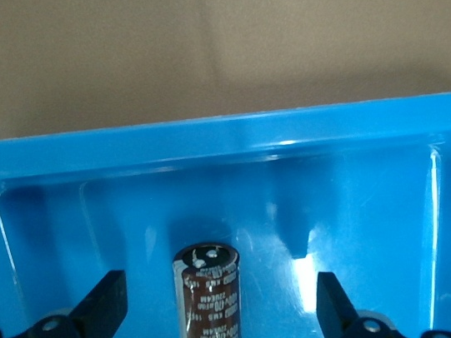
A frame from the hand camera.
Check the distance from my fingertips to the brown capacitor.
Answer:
1.2 inches
